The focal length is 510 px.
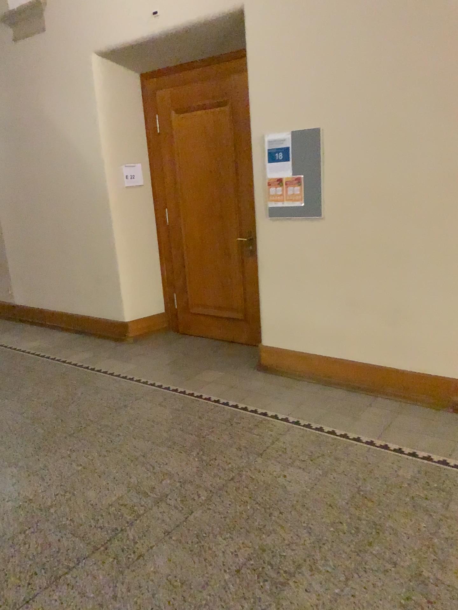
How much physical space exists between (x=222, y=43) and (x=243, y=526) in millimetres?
3591

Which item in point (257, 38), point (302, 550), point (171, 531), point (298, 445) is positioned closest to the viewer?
point (302, 550)

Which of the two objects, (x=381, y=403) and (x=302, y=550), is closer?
(x=302, y=550)

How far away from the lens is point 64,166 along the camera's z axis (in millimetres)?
4996

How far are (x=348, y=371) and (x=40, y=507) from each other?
2.18 meters

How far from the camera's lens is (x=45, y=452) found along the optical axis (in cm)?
307

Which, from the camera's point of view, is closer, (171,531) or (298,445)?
(171,531)

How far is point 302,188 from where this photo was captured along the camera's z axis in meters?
3.53

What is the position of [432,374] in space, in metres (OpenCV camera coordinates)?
(1.33, 0.50, 3.31)

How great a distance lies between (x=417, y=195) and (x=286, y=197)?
0.92m

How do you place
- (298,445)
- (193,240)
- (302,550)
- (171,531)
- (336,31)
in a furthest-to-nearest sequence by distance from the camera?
1. (193,240)
2. (336,31)
3. (298,445)
4. (171,531)
5. (302,550)

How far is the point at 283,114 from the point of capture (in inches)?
138

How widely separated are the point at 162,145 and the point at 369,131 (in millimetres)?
2285

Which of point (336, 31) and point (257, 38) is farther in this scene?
point (257, 38)

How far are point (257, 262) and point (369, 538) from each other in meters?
2.21

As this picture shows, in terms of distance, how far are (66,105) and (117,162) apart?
0.70 metres

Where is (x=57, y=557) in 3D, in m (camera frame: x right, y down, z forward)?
(-0.74, 1.13, 2.19)

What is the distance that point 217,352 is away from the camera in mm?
4625

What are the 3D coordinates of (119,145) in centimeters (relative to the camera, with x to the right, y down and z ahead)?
(-103, -145, 478)

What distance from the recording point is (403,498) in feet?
7.97

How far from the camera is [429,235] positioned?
311 cm

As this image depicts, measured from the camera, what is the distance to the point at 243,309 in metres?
4.71

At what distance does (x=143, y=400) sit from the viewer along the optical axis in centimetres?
371
